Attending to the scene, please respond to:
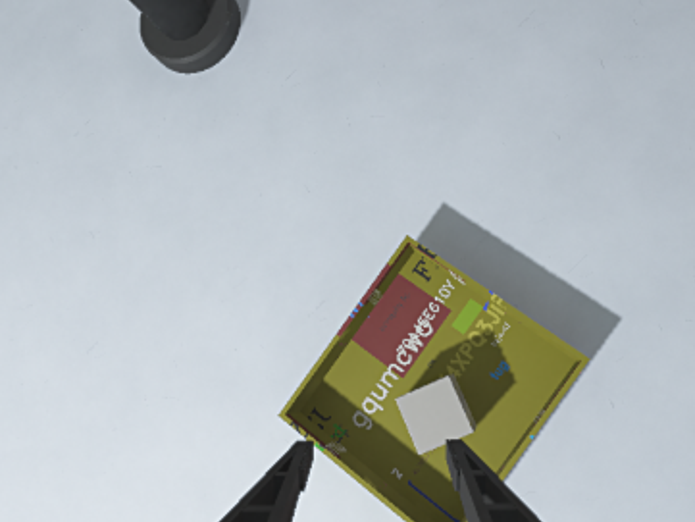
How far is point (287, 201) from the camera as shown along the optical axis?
1.577ft

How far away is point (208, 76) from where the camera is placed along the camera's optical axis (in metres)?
0.526

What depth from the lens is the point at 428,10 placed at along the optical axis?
1.574 ft

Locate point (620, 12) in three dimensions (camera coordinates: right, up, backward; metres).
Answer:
(0.214, 0.192, -0.435)

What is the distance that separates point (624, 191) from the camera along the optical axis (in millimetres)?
408

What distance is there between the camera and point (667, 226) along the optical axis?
395mm

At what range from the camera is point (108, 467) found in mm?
478

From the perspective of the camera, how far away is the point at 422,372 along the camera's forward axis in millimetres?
419

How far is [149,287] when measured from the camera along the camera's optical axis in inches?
19.71

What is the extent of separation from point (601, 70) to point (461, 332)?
229 mm

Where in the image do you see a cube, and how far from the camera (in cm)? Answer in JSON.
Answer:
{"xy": [436, 415], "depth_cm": 37.1}

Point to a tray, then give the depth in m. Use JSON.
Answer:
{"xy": [412, 351], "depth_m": 0.424}

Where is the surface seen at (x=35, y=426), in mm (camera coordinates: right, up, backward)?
(-269, -146, -504)
